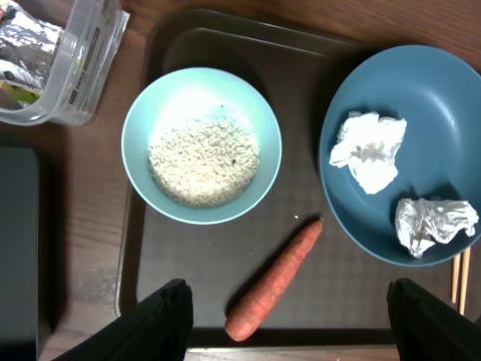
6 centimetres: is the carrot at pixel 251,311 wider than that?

Nope

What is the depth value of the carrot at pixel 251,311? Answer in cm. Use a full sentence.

Judging by eye, the carrot at pixel 251,311 is 28.2 centimetres from the camera.

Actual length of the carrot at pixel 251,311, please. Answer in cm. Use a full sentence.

The object referred to as the carrot at pixel 251,311 is roughly 13.0 centimetres long.

